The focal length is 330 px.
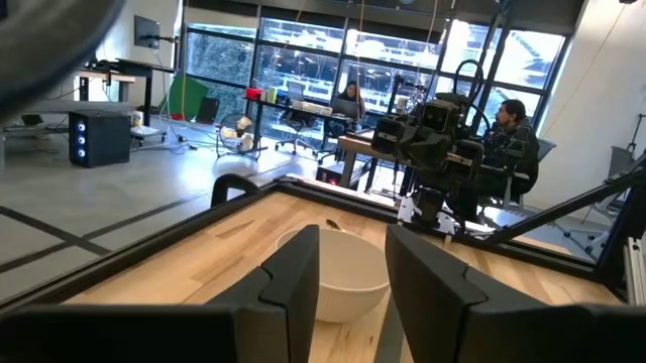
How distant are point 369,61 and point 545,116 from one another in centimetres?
225.7

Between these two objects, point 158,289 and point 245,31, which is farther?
point 245,31

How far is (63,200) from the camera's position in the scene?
2429 millimetres

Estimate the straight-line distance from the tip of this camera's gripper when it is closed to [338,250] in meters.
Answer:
0.372

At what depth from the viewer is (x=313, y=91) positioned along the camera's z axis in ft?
15.323

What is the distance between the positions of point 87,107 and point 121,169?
2.306ft

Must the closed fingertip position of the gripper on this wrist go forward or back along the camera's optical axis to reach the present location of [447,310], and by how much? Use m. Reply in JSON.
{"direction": "back", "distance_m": 0.044}

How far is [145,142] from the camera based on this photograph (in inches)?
167.65

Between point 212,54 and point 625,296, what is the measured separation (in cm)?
536.6

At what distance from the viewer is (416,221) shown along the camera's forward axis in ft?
2.403

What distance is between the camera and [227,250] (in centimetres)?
49.8

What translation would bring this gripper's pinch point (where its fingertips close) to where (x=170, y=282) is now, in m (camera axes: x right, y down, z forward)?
(-0.199, 0.101, 0.287)

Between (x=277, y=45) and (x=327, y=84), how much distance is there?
939 millimetres

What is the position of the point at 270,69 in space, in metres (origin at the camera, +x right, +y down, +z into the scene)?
(-0.810, -1.699, 4.782)

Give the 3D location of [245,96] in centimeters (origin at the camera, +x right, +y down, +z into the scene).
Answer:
(-112.7, -125.8, 462.9)

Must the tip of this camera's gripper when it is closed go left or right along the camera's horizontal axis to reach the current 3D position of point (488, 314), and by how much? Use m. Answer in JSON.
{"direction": "right", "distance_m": 0.017}

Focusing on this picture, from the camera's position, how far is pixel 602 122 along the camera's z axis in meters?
3.647

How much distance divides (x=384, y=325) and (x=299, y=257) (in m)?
0.365

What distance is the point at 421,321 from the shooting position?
3.07 inches

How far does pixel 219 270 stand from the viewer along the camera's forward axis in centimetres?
44.4

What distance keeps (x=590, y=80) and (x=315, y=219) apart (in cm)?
437.5

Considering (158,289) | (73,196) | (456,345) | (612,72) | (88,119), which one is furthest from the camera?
(612,72)

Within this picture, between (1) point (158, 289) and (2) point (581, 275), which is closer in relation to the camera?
(1) point (158, 289)

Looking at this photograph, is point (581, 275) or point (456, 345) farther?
point (581, 275)

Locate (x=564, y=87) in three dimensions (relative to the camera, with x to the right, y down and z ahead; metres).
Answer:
(2.748, -1.123, 3.711)

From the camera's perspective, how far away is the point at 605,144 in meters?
3.671

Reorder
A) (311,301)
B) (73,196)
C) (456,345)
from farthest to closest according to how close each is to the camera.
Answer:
1. (73,196)
2. (311,301)
3. (456,345)
